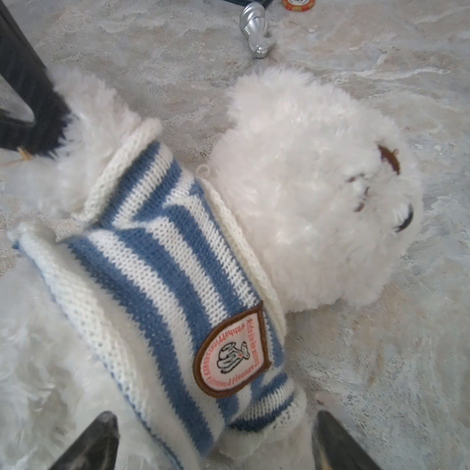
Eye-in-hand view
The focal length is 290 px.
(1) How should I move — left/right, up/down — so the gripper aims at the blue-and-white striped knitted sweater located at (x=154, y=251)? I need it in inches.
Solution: 0.8 inches left and 1.7 inches up, then it's aligned.
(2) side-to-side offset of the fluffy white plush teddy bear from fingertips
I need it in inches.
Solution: Estimate: 1.0 inches left.
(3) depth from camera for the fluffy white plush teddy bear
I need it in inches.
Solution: About 3.9 inches from the camera.
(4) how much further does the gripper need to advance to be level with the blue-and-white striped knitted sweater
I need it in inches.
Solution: 1.5 inches forward.
